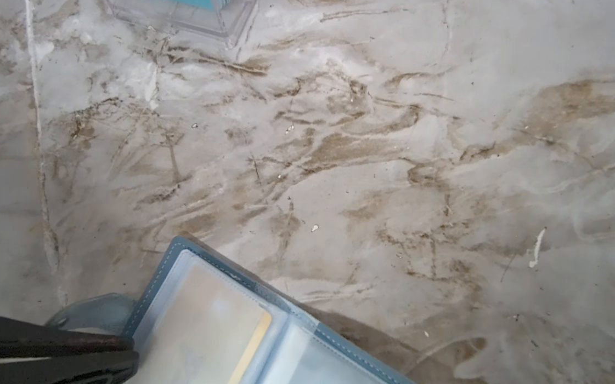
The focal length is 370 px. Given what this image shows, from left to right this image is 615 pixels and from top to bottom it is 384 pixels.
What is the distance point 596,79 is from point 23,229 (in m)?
0.35

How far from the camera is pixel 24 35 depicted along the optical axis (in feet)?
1.03

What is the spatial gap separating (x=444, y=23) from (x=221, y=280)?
184 mm

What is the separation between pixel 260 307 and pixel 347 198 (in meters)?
0.07

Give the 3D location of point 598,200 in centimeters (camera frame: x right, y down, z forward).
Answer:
(13.7, 0.4, 16.4)

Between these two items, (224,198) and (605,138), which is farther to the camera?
(224,198)

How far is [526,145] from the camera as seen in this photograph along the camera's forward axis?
0.590 feet

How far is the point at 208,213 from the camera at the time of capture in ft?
0.73

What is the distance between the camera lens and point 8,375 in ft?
0.47

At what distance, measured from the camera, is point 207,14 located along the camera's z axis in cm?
25.6

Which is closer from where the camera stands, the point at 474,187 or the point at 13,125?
the point at 474,187

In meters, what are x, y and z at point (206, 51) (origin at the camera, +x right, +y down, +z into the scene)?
(-0.065, -0.086, 0.256)

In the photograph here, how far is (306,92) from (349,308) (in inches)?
4.72

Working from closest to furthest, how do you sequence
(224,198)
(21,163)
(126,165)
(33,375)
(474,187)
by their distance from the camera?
1. (33,375)
2. (474,187)
3. (224,198)
4. (126,165)
5. (21,163)

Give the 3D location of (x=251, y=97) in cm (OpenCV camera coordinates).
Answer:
(-3.4, -5.4, 23.5)

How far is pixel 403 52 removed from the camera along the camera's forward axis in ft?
0.70

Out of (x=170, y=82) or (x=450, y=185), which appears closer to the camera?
(x=450, y=185)

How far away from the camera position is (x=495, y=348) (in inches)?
6.28

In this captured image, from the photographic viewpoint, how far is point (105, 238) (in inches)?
9.40

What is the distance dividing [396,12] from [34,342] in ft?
0.78

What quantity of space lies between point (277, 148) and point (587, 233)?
164mm

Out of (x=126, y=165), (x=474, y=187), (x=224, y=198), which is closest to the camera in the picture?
(x=474, y=187)

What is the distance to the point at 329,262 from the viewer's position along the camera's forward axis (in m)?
0.19
